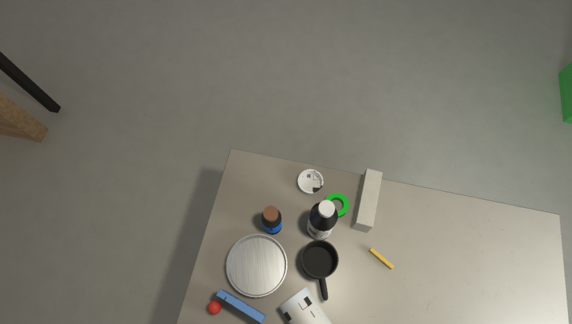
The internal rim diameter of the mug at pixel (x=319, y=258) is 0.071 m.
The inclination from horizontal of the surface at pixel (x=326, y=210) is 0°.
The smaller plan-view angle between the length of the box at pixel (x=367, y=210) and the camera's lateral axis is 75°.
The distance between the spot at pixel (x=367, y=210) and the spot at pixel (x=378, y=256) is 0.104 m.
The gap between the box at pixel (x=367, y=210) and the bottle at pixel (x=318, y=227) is 0.046 m.
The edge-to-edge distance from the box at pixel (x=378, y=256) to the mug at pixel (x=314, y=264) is 0.080 m.
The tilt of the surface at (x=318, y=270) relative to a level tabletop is 0°.
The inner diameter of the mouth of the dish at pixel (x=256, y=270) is 0.125 m.
